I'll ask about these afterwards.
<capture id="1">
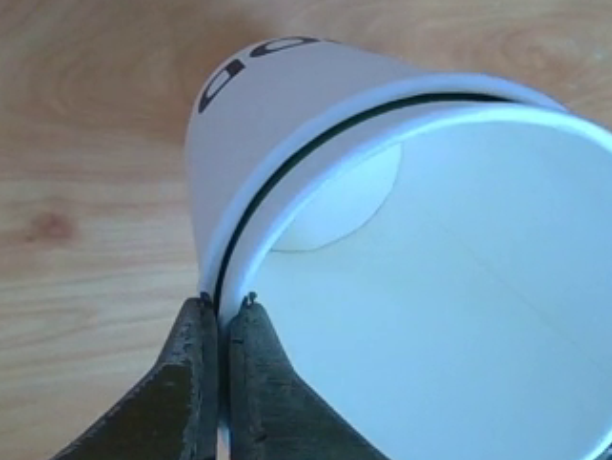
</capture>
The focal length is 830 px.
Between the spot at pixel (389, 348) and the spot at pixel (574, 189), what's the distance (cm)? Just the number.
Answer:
5.4
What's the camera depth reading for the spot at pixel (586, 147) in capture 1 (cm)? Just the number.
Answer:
15.4
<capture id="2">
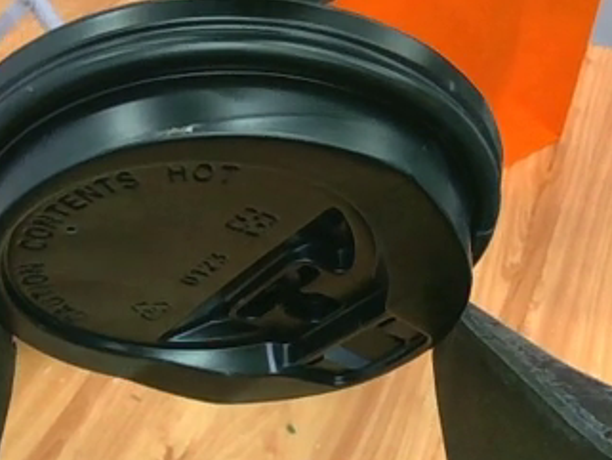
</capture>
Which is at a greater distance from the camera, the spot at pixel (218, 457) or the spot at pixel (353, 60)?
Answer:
spot at pixel (218, 457)
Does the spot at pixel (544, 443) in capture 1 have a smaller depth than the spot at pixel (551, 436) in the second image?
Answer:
no
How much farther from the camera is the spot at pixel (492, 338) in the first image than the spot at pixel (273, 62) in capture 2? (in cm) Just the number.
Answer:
8.3
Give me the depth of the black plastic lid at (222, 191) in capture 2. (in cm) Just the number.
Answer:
10.9
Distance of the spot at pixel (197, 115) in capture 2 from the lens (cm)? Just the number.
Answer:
10.0
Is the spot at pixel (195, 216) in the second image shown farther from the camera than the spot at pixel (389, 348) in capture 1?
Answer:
no
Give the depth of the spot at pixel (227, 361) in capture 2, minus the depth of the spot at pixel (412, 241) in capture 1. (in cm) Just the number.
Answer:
-5.2
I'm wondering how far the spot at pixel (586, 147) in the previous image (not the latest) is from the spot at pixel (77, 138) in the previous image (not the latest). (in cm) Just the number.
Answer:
17.4
